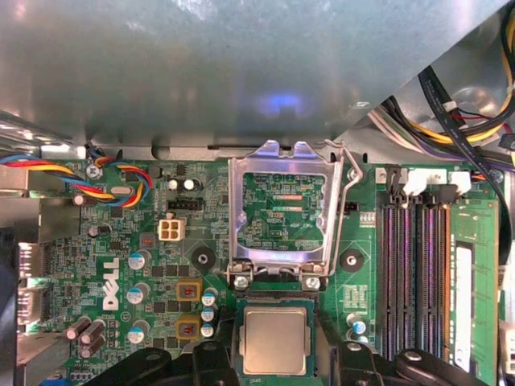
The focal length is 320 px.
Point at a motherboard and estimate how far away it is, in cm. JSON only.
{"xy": [142, 279], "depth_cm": 16.1}
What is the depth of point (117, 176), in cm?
16.2
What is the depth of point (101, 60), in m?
0.068
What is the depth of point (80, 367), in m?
0.160
